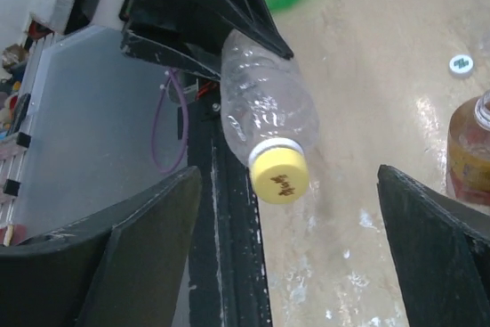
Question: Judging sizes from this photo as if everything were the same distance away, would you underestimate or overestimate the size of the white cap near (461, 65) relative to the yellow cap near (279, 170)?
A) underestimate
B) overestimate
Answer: A

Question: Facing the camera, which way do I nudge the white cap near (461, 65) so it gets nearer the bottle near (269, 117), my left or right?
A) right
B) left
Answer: A

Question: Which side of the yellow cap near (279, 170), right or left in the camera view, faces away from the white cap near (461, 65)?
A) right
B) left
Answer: B

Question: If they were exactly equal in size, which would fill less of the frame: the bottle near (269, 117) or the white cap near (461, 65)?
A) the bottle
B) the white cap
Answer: B

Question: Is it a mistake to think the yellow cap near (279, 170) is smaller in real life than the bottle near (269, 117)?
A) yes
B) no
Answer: B

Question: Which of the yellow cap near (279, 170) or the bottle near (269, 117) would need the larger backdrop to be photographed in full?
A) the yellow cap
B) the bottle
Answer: B

